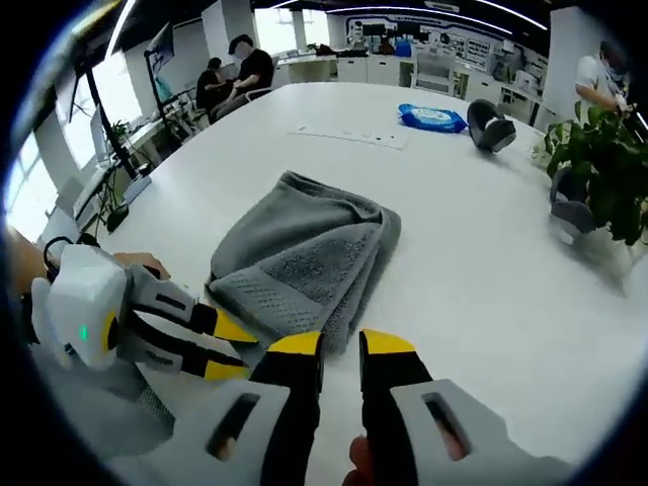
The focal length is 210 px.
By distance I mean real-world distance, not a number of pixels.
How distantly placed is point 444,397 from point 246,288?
0.595 feet

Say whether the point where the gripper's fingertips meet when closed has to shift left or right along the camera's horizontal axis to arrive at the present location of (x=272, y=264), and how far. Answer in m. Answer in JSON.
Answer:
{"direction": "left", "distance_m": 0.068}

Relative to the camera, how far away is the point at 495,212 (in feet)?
0.90

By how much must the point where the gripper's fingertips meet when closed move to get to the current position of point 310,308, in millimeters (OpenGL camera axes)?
(-32, -5, -47)

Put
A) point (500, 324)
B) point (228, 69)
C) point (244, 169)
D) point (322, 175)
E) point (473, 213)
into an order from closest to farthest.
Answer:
point (500, 324)
point (473, 213)
point (322, 175)
point (244, 169)
point (228, 69)

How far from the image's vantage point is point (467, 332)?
0.582 feet

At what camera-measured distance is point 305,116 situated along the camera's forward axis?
0.55 m

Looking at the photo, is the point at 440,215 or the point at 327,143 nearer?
the point at 440,215

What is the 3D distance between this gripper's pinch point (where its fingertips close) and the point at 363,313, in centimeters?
8.5

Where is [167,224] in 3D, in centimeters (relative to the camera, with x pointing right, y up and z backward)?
(-32.9, 2.5, -32.6)

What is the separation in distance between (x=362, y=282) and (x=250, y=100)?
2175 millimetres

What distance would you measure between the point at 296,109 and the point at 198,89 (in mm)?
3006

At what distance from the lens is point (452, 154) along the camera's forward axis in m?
0.38

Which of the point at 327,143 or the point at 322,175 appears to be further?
the point at 327,143

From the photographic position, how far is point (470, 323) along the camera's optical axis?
18.3 centimetres

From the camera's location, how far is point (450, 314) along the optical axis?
0.19 meters

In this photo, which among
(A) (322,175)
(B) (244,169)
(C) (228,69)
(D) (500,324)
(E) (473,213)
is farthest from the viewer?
(C) (228,69)

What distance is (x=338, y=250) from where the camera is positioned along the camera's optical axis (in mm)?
189

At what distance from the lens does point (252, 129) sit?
54.6cm

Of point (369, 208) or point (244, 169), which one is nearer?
point (369, 208)

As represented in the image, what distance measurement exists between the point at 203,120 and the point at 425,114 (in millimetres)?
3287

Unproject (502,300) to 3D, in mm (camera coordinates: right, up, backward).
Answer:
(200, -75, -190)

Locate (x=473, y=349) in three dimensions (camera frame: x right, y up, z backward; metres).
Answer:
(0.143, -0.116, -0.164)

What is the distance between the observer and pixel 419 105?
0.58 m

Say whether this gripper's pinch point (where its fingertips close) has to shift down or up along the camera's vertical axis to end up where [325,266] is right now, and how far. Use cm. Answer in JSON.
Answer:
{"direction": "up", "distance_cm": 3.0}

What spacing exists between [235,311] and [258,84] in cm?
227.3

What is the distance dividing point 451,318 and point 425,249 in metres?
0.09
